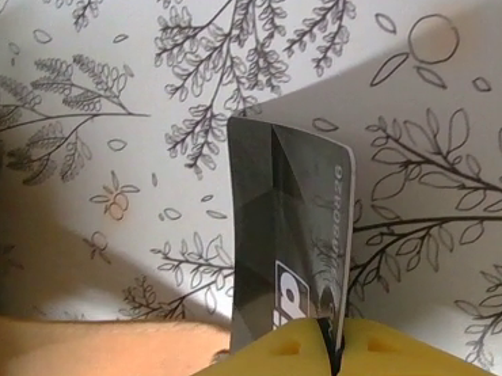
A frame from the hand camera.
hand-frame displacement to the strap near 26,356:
3.2 inches to the left, 1.5 inches down, 1.4 inches forward.
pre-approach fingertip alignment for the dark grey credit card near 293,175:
0.3 inches to the left, 1.0 inches up.
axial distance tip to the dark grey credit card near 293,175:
0.6 inches.
